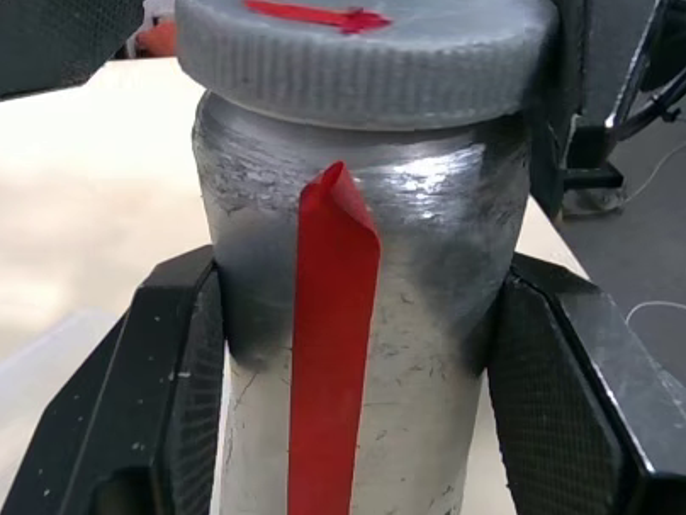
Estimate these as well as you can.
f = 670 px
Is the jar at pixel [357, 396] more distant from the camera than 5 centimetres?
Yes.
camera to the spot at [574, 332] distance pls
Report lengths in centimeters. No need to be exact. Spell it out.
Seven centimetres.
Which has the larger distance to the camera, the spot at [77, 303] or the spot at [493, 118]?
The spot at [77, 303].
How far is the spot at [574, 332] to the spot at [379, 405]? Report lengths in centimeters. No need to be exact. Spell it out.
Three centimetres.
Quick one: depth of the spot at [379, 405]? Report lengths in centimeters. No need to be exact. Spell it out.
Nine centimetres.
